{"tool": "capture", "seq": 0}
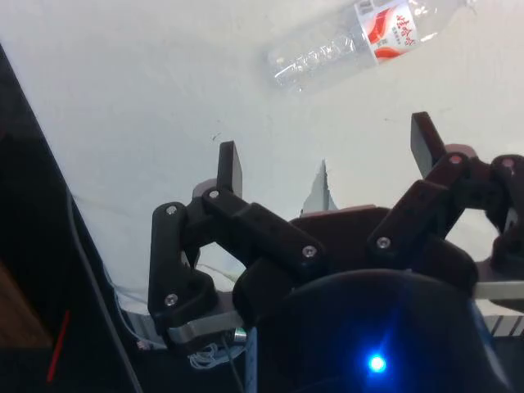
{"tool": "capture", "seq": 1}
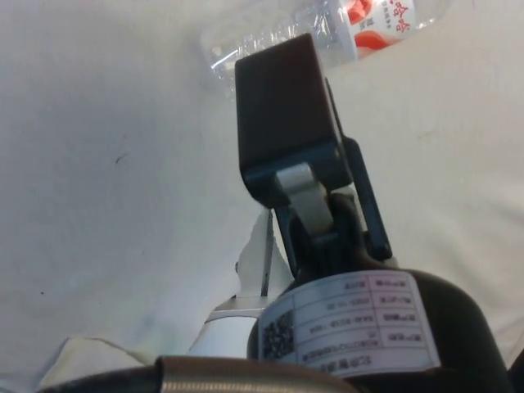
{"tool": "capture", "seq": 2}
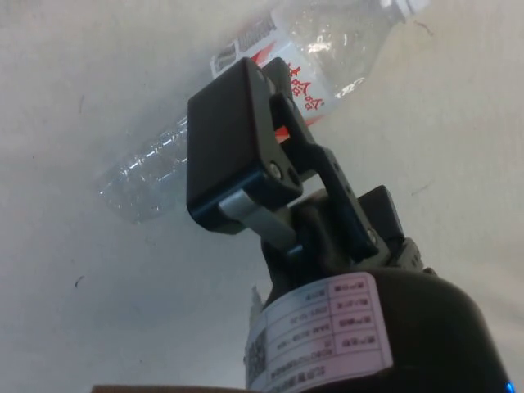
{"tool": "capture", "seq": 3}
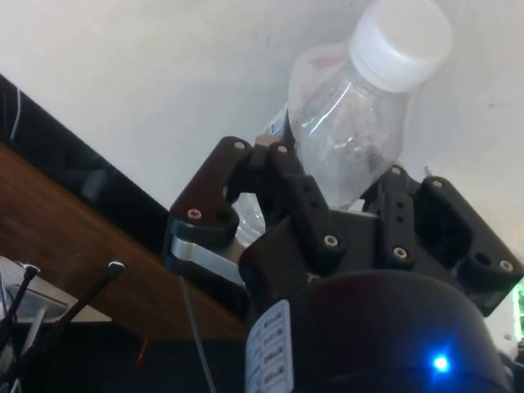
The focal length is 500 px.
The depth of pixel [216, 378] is 1230 millimeters.
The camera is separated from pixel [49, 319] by 1488 millimeters.
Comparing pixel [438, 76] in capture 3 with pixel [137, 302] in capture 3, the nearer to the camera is pixel [438, 76] in capture 3.
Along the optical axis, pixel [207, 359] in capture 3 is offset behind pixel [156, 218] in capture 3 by 406 millimeters.
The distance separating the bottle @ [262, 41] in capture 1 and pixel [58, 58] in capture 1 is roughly 167 millimeters.
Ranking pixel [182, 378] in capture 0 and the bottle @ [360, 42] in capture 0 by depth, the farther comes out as pixel [182, 378] in capture 0.
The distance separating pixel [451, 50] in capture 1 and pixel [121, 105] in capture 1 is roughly 296 millimeters.
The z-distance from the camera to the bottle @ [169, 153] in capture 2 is 296 millimeters.
